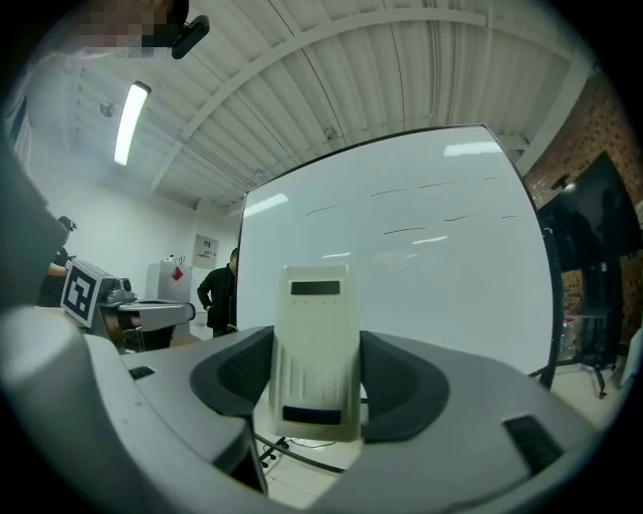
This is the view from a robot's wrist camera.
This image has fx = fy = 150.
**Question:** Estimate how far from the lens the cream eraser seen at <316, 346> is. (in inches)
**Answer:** 3

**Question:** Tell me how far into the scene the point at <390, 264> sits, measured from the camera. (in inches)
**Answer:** 16

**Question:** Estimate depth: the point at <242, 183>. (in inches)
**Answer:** 84

